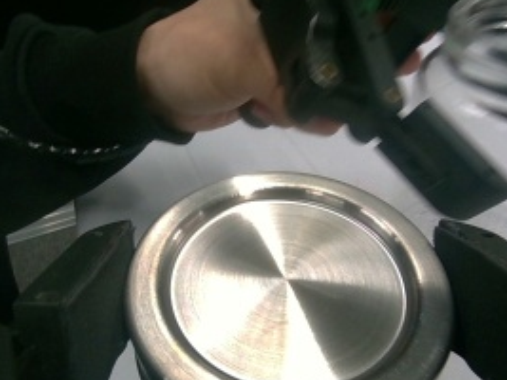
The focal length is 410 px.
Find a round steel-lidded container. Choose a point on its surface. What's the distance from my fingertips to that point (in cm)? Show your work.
Where the fingertips would meet: at (278, 246), depth ≈ 11.2 cm
Round steel-lidded container: at (289, 316), depth ≈ 8.1 cm
Ahead = object depth - fingertip depth = 8.1 - 11.2 = -3.1 cm
Right of the fingertips ≈ 0.0 cm
Down from the fingertips ≈ 1.2 cm
Total distance = sqrt(ahead^2 + right^2 + down^2) = sqrt((-3.1)^2 + 0.0^2 + 1.2^2) = 3.3 cm
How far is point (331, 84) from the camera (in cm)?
12.1
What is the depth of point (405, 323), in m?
0.080
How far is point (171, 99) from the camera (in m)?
0.208
